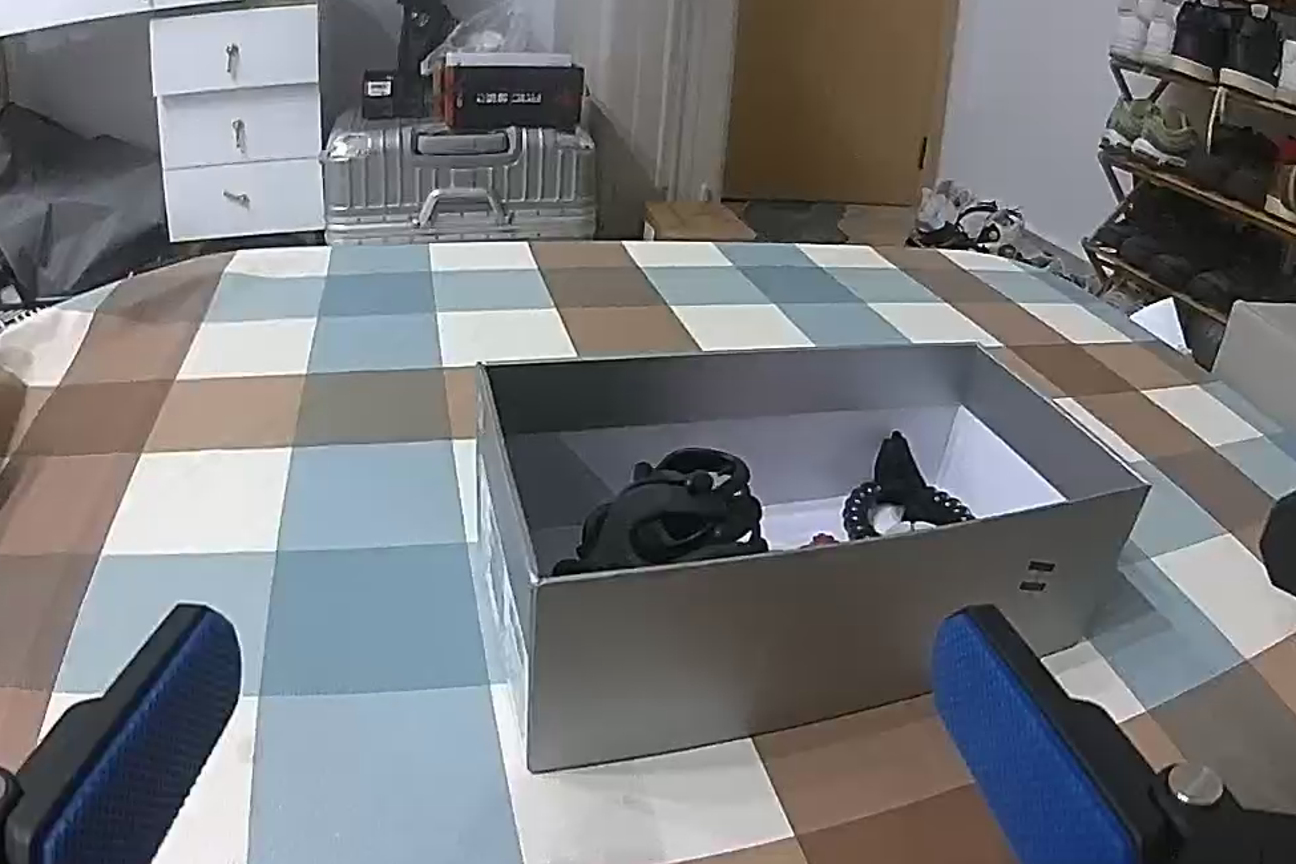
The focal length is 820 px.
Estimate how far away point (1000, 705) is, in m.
0.085
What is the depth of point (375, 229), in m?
1.339
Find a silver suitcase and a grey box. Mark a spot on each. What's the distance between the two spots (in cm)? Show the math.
Silver suitcase: pixel (402, 181), depth ~ 132.6 cm
Grey box: pixel (646, 661), depth ~ 17.2 cm
Gap across the image ~ 51.5 cm
Depth gap = 132.6 - 17.2 = 115.4 cm
Total distance = sqrt(gap across the image**2 + depth gap**2) = sqrt(51.5**2 + 115.4**2) = 126.4 cm
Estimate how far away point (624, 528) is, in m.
0.199
